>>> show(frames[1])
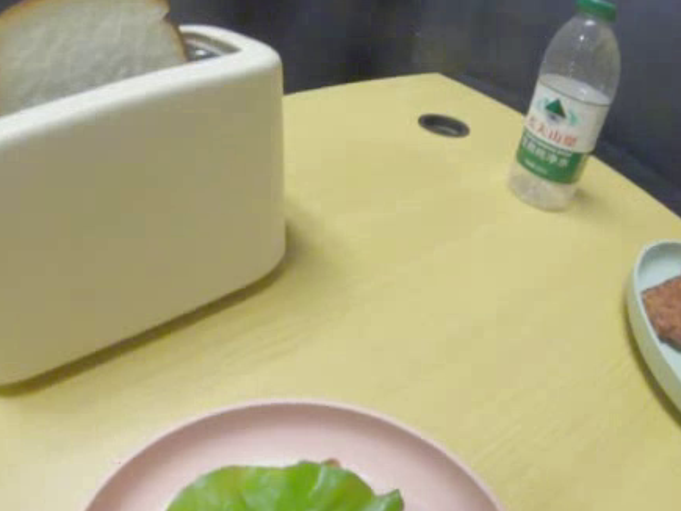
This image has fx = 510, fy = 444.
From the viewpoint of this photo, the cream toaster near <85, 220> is 21.1 cm away.
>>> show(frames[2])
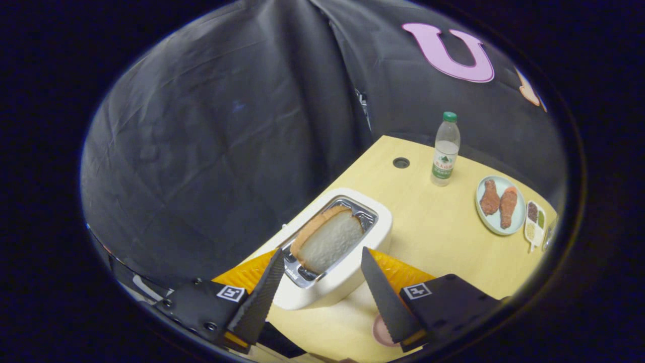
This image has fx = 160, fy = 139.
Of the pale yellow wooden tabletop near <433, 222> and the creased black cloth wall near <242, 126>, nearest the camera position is the pale yellow wooden tabletop.
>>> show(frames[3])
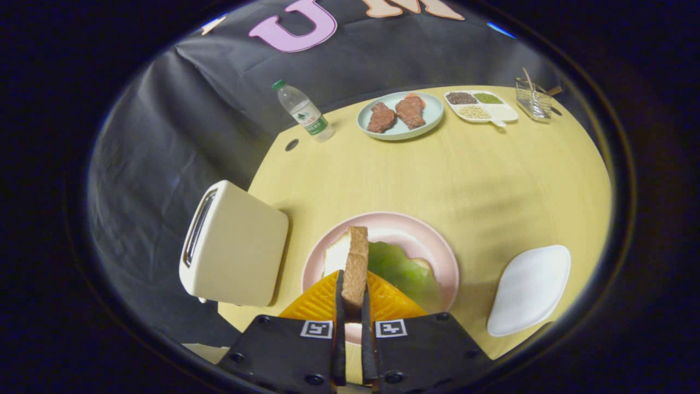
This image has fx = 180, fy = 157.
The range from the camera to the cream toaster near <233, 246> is 21.6 cm.
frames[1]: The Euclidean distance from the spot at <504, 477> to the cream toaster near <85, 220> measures 25.7 cm.
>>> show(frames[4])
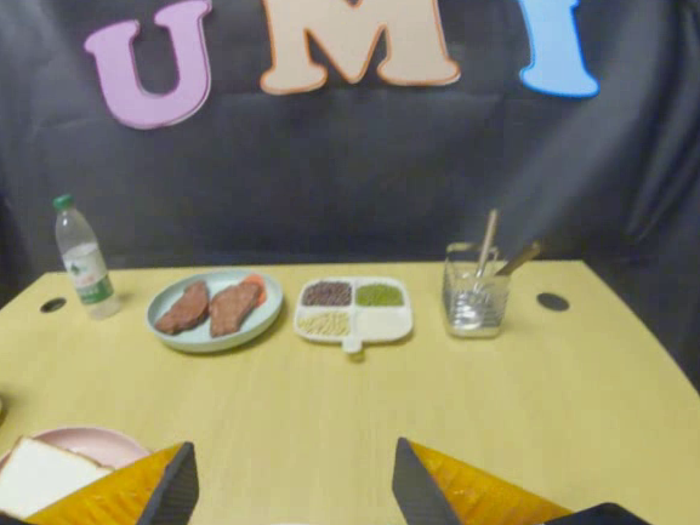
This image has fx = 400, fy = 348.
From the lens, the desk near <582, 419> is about 36.0 cm away.
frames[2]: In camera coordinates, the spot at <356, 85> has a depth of 53.7 cm.
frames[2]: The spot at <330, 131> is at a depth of 61.4 cm.
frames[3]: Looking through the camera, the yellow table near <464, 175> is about 24.8 cm away.
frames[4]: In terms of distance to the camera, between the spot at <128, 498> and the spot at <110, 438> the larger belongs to the spot at <110, 438>.
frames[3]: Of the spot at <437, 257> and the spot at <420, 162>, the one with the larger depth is the spot at <420, 162>.
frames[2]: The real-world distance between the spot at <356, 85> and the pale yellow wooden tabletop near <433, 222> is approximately 61.7 cm.
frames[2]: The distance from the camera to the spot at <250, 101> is 40.0 cm.
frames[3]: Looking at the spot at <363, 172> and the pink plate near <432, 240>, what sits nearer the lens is the pink plate near <432, 240>.
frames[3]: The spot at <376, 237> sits 24.9 cm from the camera.
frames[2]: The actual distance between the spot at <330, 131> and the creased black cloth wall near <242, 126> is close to 33.4 cm.
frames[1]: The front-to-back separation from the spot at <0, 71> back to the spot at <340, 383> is 9.6 cm.
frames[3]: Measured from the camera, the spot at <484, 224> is 20.0 cm away.
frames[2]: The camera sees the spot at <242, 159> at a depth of 47.4 cm.
